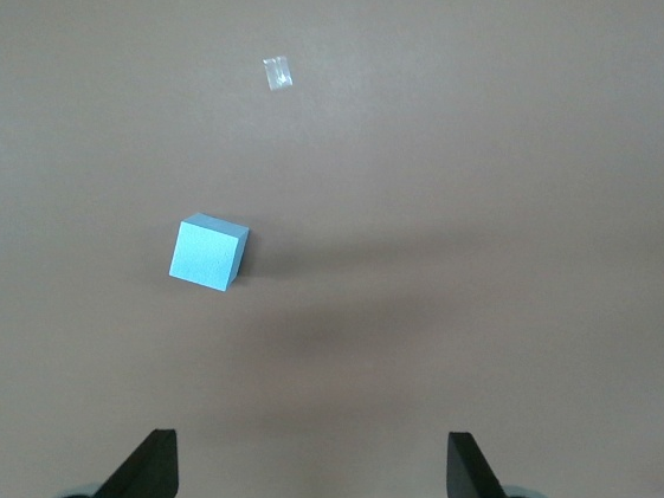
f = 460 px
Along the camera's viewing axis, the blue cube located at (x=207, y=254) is 48 cm out.
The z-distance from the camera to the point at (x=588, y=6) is 47 cm.
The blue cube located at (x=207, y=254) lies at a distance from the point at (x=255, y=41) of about 23 cm.
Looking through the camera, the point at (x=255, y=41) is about 48 cm away.
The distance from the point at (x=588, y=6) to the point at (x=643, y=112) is 13 cm.
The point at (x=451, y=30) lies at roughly 48 cm from the camera.
